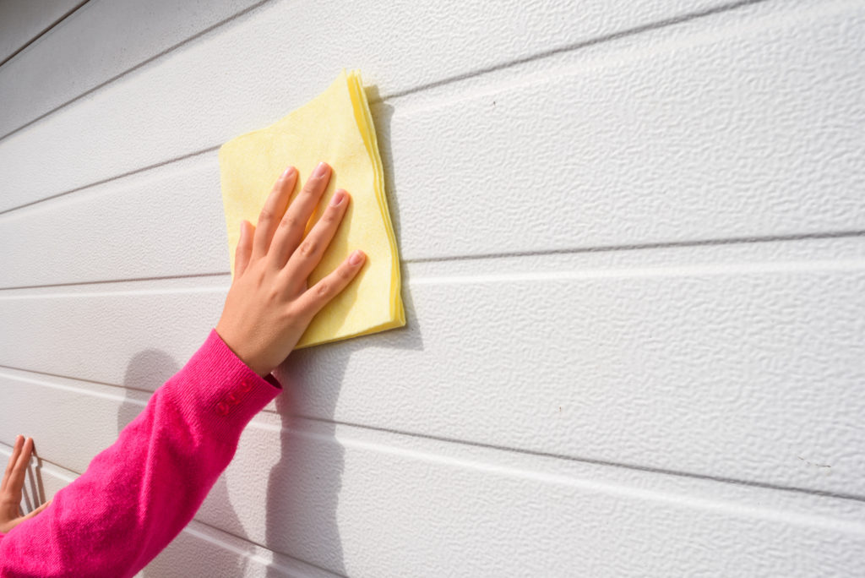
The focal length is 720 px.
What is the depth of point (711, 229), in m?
0.422
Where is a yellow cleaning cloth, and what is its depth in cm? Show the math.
Location: (351, 171)
Edge pixels: (294, 111), (372, 332)
Span in pixels = √((372 - 294)² + (332 - 111)²) = 234 px
Real span ≈ 18.0 cm
Depth = focal length × real span / span in pixels = 720 × 18.0 / 234 = 55.4 cm
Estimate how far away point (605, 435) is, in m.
0.459
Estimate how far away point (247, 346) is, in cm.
57.0
